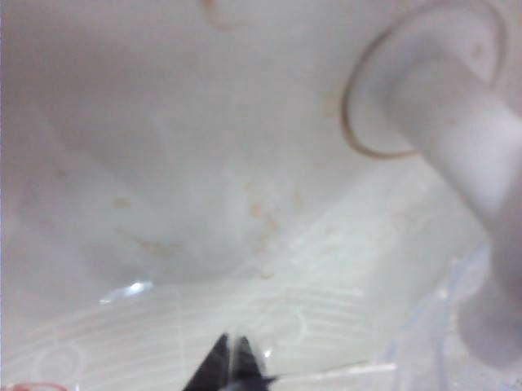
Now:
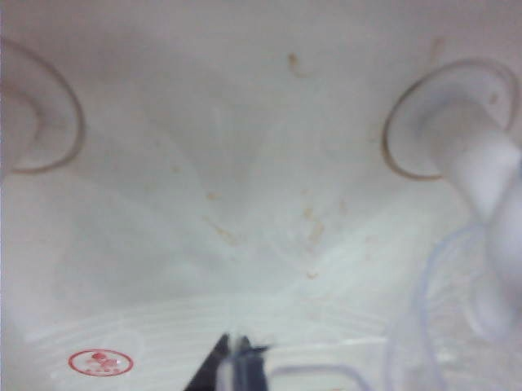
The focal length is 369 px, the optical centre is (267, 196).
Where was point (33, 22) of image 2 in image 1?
out of view
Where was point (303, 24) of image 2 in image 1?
out of view
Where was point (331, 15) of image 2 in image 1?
out of view
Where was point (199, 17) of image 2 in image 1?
out of view
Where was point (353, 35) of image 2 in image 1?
out of view
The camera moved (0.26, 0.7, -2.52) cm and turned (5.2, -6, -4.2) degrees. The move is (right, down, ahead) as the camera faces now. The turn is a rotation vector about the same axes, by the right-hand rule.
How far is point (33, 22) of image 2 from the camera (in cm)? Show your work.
In image 1: out of view, so can't triangulate
Depth by eye ≈ 6.9 cm
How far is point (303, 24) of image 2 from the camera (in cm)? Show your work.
In image 1: out of view, so can't triangulate
Depth by eye ≈ 7.5 cm
